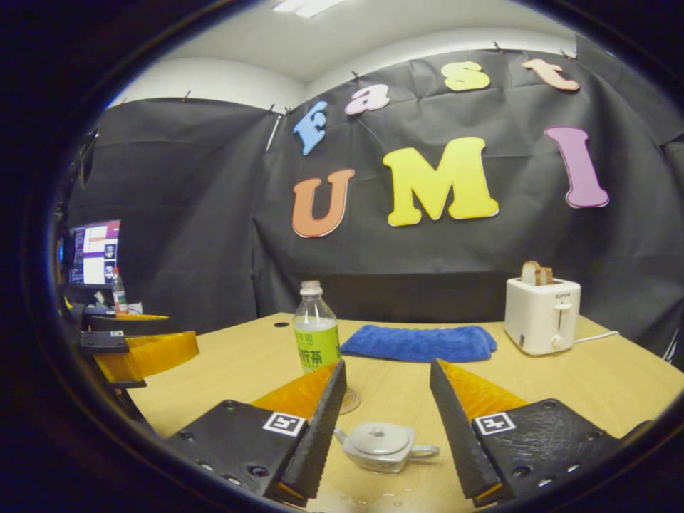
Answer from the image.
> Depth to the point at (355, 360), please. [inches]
approx. 18.5 in
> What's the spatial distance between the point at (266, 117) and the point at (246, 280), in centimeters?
approx. 116.6 cm
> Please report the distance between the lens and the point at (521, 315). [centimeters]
approx. 38.6 cm
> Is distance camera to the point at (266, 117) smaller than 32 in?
no
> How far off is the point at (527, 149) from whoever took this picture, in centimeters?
approx. 48.0 cm
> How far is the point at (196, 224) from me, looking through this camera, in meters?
approx. 0.988 m
